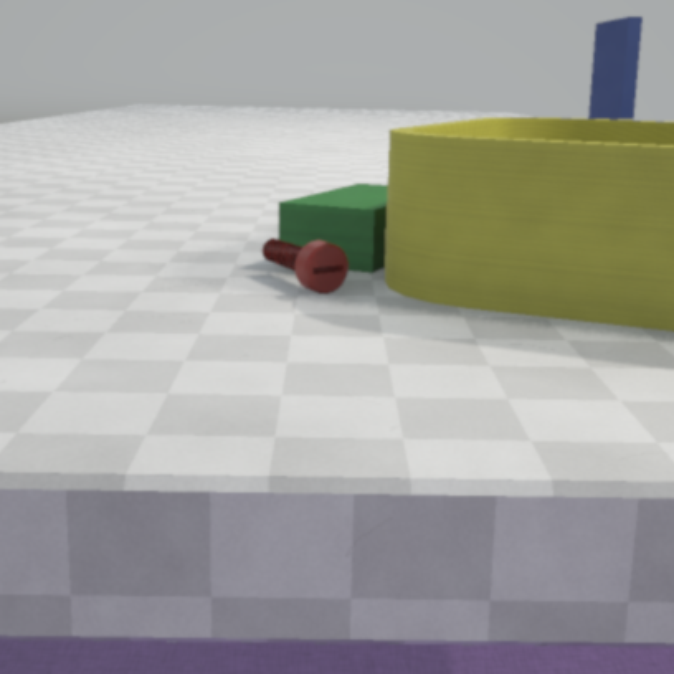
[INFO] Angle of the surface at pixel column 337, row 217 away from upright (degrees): 0°
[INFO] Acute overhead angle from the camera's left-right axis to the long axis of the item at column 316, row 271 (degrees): 59°
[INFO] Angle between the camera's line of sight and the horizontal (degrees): 15°
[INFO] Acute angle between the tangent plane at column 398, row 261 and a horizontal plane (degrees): 90°
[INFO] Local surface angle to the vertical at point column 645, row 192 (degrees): 0°
